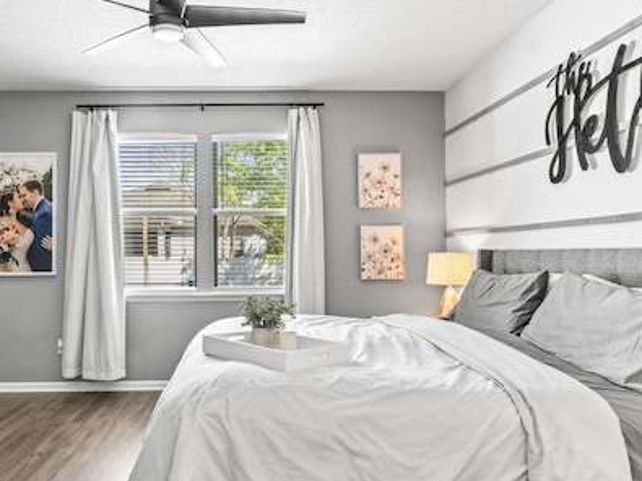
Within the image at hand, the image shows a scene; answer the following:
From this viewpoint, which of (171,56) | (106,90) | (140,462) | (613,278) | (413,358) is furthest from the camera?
(106,90)

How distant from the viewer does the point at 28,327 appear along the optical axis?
4.91 m

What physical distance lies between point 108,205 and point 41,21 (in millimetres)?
1750

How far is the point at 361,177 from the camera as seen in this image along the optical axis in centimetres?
528

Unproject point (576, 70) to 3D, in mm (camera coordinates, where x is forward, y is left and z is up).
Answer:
(3323, -1374, 924)

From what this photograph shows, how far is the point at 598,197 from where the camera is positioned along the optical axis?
3.13 m

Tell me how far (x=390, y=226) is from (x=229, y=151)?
1.62m

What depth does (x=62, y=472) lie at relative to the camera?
10.1ft

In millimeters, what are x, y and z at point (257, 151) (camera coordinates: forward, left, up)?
(5278, 591, 814)

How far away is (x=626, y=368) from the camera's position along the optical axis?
2.18 metres

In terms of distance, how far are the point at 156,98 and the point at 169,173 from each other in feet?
2.24

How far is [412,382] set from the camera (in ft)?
6.76

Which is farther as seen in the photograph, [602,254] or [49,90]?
[49,90]

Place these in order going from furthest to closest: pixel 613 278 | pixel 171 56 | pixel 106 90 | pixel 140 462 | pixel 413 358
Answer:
1. pixel 106 90
2. pixel 171 56
3. pixel 613 278
4. pixel 413 358
5. pixel 140 462

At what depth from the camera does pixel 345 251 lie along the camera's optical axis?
17.4ft

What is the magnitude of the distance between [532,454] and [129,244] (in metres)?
4.11

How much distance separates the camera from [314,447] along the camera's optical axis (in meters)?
1.88

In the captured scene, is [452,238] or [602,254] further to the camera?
[452,238]

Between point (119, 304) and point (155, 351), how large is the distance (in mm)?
539

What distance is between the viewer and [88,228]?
486 centimetres

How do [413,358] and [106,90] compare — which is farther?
[106,90]

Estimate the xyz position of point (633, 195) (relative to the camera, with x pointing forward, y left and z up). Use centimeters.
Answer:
(288, -145, 21)

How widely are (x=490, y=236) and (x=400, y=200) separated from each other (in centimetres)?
110
